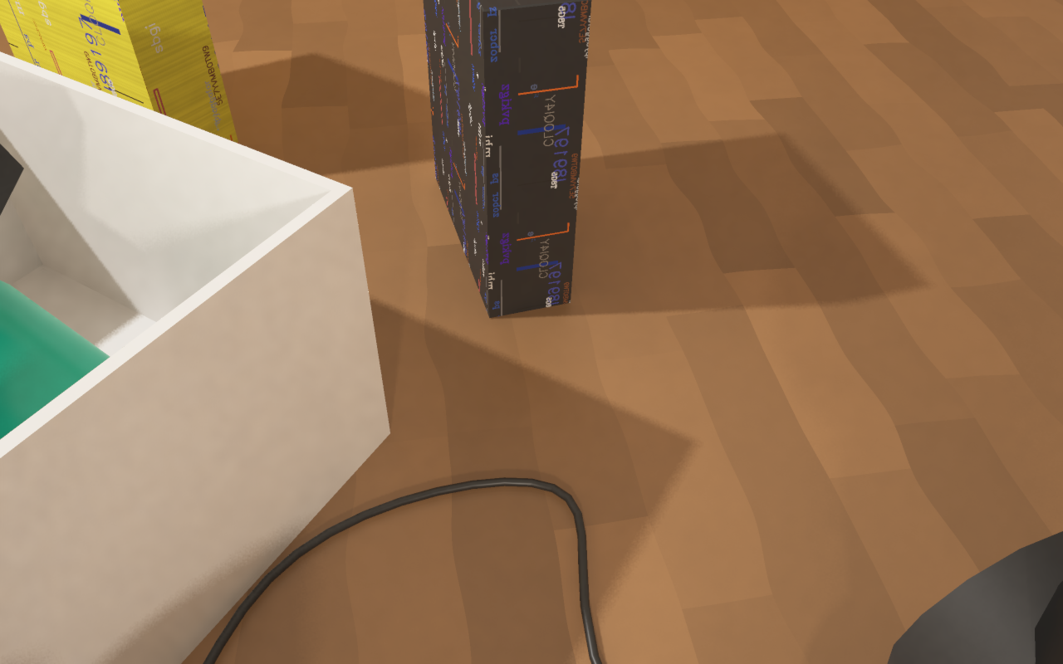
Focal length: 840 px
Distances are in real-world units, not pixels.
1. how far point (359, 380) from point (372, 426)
1.6 inches.
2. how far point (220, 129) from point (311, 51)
8.1 inches.
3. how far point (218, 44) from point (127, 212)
16.7 inches.
